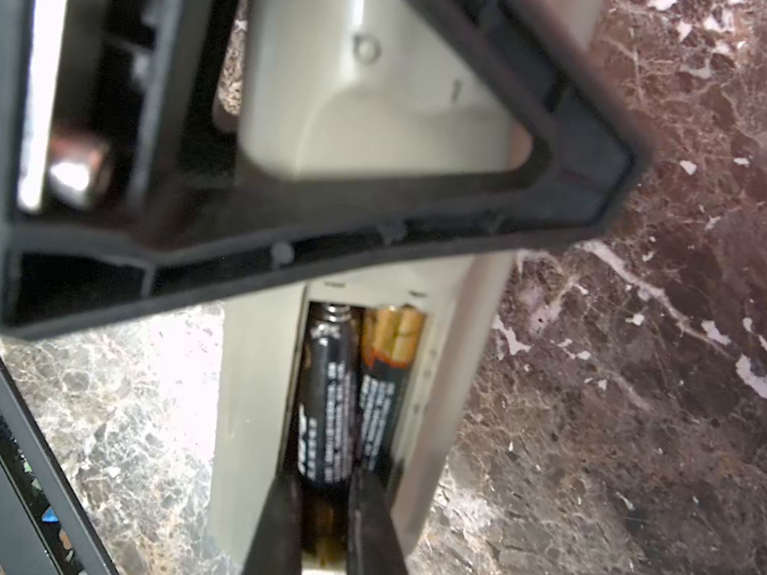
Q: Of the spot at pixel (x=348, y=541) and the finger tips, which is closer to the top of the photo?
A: The finger tips
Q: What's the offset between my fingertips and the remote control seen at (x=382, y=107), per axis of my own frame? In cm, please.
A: Right by 1.0 cm, up by 7.1 cm and forward by 0.2 cm
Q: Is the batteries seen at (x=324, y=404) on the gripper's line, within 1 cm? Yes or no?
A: No
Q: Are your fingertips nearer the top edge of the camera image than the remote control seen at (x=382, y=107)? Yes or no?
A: No
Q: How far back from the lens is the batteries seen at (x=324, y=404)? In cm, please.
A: ~8.8 cm
